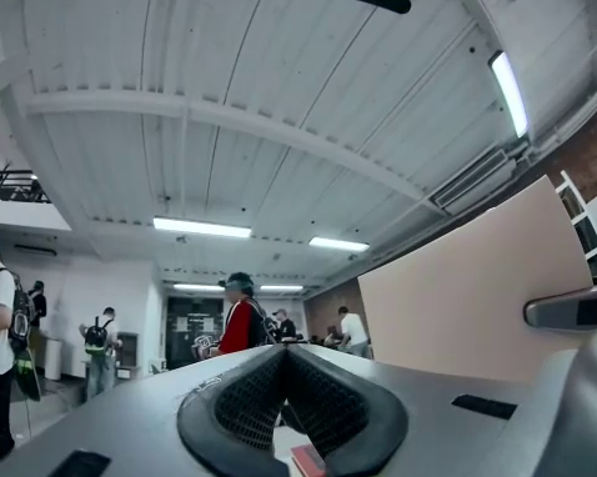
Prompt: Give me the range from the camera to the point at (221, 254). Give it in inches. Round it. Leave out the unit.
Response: 147

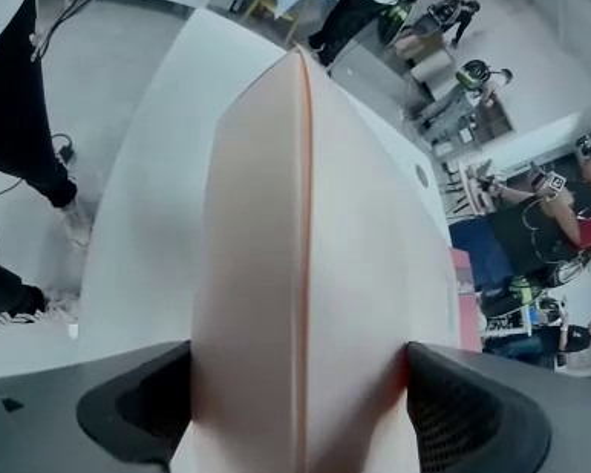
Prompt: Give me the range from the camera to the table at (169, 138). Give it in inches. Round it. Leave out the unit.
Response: 7

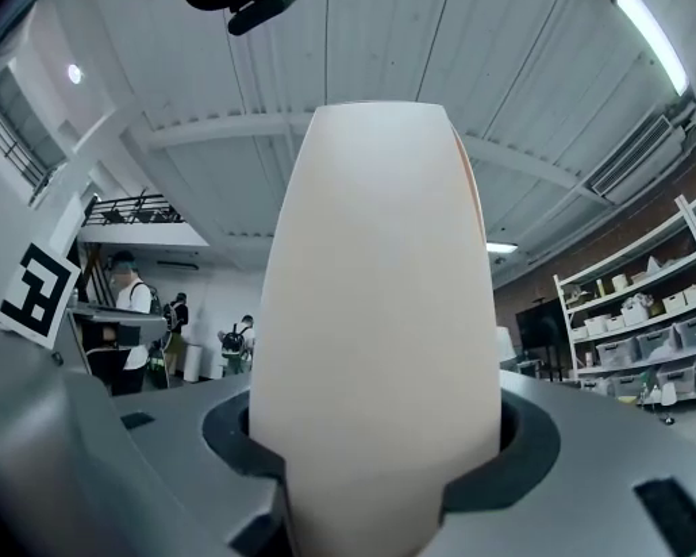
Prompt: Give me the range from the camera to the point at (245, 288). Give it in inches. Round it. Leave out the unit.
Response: 173

